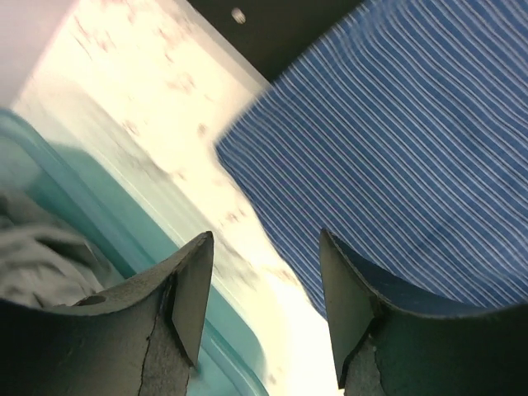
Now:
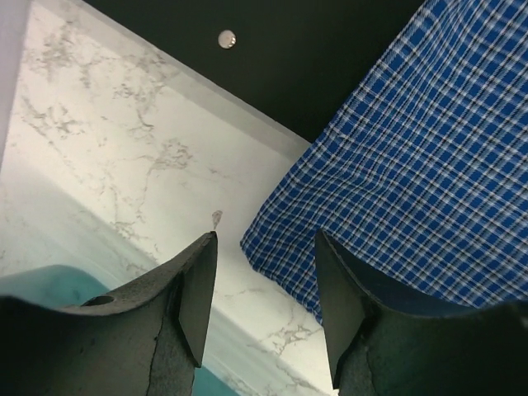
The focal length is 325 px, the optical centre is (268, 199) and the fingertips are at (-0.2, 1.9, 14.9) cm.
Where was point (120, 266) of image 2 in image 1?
[119, 156]
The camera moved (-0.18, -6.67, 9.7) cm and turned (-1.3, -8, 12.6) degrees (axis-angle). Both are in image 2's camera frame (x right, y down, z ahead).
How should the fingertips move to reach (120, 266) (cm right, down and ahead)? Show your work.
In image 1: (119, 156)
Lens distortion: small
Corrected for the turn = (119, 156) rotated by (1.3, 8, -12.6) degrees = (164, 178)
Parallax in y = 178 - 266 = -88 px
Pixels from centre = 178 - 199 = -21 px
Depth = (focal length · move down - pixels from centre · move ahead) / parallax = (325 · (-6.67) - (-21) · 9.7) / (-88) = (-2167.75 - (-203.7)) / (-88) = -1964.05 / (-88) = 22.3 cm
Right of the camera = (x - centre x) · depth / focal length = (120 - 268) · 22.3 / 325 = -10.2 cm
Down from the camera = (y - centre y) · depth / focal length = (266 - 199) · 22.3 / 325 = 4.6 cm
Offset = (right, down, depth) - fingertips = (-10.2, 4.6, 22.3) - (-0.2, 1.9, 14.9) = (-10.0, 2.7, 7.4) cm
Is that point where the fingertips would close? no
